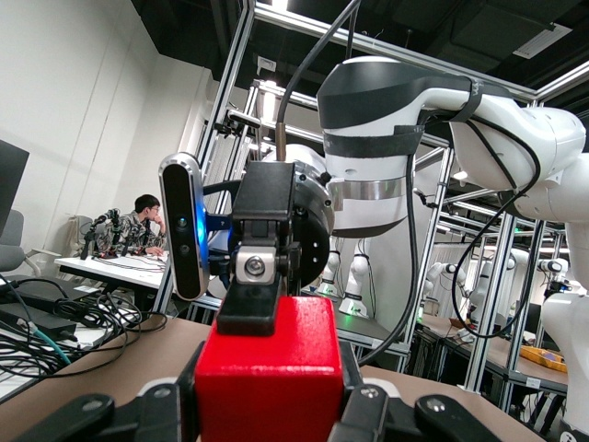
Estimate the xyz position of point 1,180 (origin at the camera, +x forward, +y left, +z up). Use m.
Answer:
(0.900, 0.753, 0.112)

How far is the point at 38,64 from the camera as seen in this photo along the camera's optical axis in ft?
9.97

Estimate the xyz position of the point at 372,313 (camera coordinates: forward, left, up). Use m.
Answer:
(2.545, -0.535, -0.633)

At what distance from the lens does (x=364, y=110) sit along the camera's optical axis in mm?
358

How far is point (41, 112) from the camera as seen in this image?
3162 mm

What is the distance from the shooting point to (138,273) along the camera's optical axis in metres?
2.05

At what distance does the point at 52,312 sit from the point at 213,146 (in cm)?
69.7

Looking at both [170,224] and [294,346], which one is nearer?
[294,346]

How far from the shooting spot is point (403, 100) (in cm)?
35.7

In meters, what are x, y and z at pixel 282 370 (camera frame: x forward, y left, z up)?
(0.109, 0.005, -0.045)

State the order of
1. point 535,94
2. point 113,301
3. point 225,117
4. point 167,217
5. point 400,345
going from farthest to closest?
point 400,345 > point 535,94 > point 225,117 > point 113,301 > point 167,217

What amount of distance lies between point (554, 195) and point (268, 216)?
0.53 meters

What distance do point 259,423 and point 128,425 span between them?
3.9 cm

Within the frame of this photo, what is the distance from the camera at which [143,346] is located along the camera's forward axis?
915 millimetres

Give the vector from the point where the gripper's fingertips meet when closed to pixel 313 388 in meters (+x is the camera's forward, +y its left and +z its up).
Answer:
(-0.055, -0.015, 0.012)

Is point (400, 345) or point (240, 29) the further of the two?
point (400, 345)

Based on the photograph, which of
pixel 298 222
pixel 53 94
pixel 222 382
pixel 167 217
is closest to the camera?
pixel 222 382

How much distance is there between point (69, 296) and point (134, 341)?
240 millimetres

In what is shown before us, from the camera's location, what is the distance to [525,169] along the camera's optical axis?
0.46 meters

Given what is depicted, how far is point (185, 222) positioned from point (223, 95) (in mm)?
1200

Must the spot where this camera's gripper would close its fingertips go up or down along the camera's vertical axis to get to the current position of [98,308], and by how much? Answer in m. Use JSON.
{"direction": "down", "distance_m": 0.178}

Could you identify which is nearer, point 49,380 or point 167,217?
point 167,217

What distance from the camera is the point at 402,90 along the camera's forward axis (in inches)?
13.96

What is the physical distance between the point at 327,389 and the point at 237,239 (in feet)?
0.25

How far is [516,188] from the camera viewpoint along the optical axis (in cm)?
47.7

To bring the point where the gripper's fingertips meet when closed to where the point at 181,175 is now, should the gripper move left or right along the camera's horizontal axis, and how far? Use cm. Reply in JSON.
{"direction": "left", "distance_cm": 5.1}

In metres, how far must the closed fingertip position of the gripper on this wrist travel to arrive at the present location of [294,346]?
0.05
